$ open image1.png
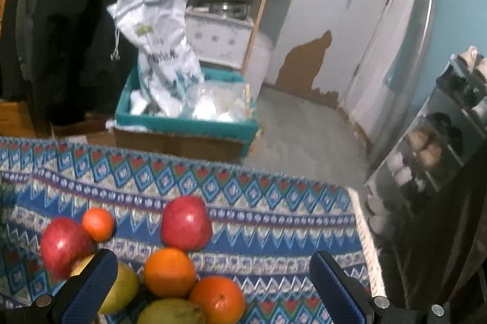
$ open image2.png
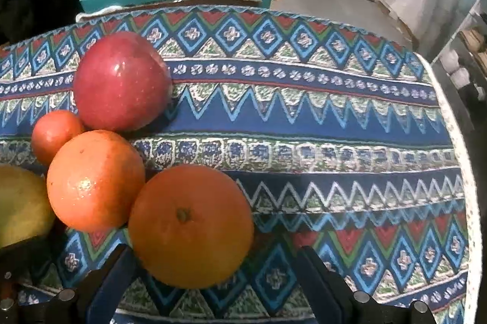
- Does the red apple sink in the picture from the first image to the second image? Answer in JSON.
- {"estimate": "no"}
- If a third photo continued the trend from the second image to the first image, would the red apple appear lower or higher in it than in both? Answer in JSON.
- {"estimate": "lower"}
